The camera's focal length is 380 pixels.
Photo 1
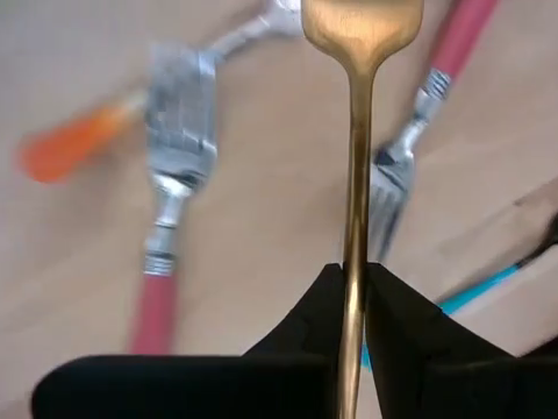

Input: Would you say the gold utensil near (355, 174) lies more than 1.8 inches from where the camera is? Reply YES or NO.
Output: YES
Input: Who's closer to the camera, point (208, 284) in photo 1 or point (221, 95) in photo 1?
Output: point (221, 95) in photo 1
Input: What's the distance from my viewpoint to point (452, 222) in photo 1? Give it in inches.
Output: 7.2
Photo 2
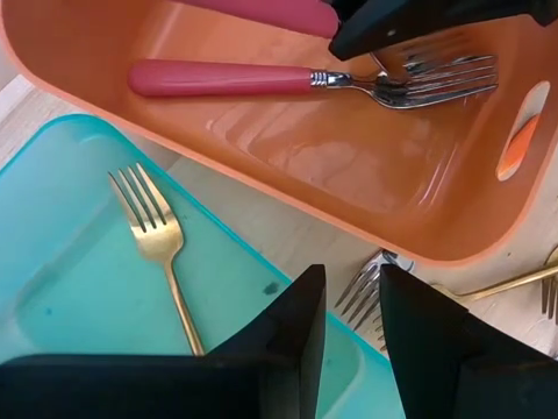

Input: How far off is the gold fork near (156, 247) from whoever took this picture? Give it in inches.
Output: 8.2
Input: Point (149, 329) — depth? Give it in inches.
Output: 8.2
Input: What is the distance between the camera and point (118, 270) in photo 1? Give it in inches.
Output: 7.4
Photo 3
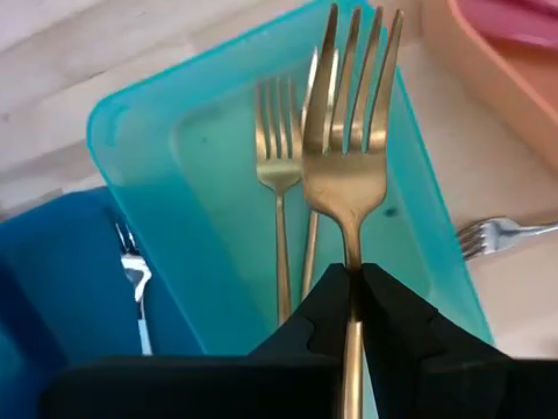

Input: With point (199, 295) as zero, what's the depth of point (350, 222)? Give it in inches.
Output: -4.3
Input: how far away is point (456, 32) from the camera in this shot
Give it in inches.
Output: 5.3
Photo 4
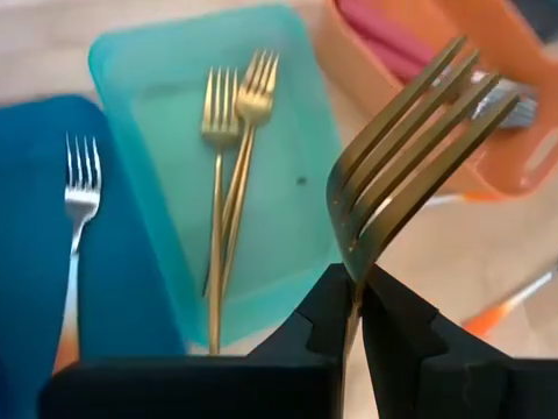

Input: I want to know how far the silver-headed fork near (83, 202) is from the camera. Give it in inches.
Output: 10.6
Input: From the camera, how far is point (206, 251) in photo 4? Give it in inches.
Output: 11.3
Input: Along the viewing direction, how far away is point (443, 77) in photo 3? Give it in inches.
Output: 7.9
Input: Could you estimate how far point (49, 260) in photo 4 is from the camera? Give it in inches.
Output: 10.5
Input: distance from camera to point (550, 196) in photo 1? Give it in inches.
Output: 7.1
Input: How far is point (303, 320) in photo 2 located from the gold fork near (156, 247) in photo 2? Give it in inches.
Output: 6.1
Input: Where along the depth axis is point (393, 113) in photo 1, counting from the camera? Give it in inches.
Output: 6.6
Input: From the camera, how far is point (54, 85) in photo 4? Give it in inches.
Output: 10.8
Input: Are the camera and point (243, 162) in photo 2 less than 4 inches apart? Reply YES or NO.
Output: NO
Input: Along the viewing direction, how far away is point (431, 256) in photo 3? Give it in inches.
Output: 8.7
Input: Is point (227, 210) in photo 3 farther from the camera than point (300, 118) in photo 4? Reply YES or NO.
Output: NO
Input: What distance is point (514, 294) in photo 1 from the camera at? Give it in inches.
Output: 7.7
